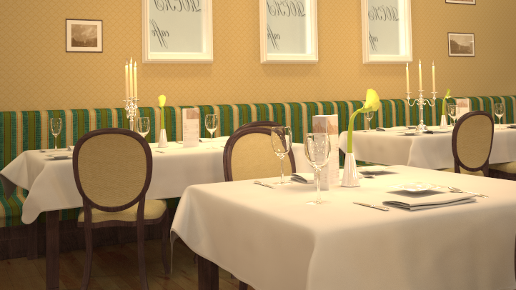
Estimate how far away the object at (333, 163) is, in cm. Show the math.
Edge pixels: (325, 114), (327, 190)
Real size ≈ 29.1 cm
Apparent size = √((327 - 325)² + (190 - 114)²) = 76 px
Focal length ≈ 630 px
Depth = focal length · real size / apparent size = 630 · 29.1 / 76 = 241.2 cm
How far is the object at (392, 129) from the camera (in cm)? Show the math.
Edge pixels: (375, 129), (409, 128)
Real size ≈ 30.8 cm
Apparent size = √((409 - 375)² + (129 - 128)²) = 34 px
Depth = focal length · real size / apparent size = 630 · 30.8 / 34 = 570.7 cm
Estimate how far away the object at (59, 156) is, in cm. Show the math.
Edge pixels: (45, 156), (72, 156)
Real size ≈ 16.2 cm
Apparent size = 72 - 45 = 27 px
Depth = focal length · real size / apparent size = 630 · 16.2 / 27 = 378.0 cm
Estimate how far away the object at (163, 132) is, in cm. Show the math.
Edge pixels: (162, 94), (161, 150)
Real size ≈ 39.8 cm
Apparent size = √((162 - 161)² + (150 - 94)²) = 56 px
Depth = focal length · real size / apparent size = 630 · 39.8 / 56 = 447.8 cm
